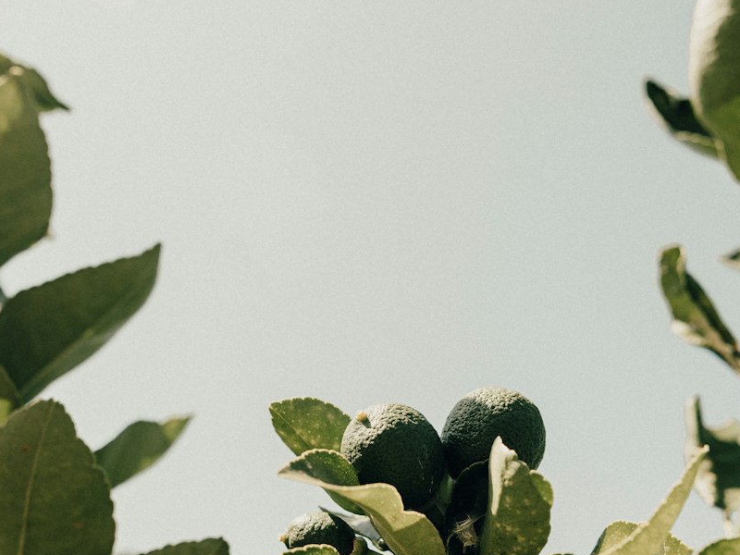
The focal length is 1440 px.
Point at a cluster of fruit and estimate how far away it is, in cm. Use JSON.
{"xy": [431, 464], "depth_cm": 43.9}
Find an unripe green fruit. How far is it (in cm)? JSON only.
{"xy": [396, 450], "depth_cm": 42.6}
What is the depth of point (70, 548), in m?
0.554
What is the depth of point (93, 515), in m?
0.552
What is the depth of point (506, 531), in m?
0.411
